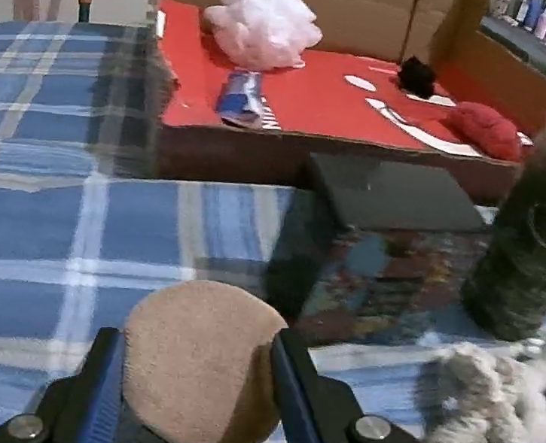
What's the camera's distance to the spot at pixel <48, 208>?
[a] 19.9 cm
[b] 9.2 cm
[a] 19.9 cm
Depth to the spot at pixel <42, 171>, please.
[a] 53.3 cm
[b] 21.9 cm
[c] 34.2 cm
[b] 21.9 cm
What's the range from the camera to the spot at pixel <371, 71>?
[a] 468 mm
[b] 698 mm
[a] 468 mm
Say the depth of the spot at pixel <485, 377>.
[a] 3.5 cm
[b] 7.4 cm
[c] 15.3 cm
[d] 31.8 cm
[c] 15.3 cm
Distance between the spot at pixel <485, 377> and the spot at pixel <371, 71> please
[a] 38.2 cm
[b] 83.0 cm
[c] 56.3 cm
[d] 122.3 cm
[a] 38.2 cm
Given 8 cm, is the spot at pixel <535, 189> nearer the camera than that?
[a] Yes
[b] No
[b] No
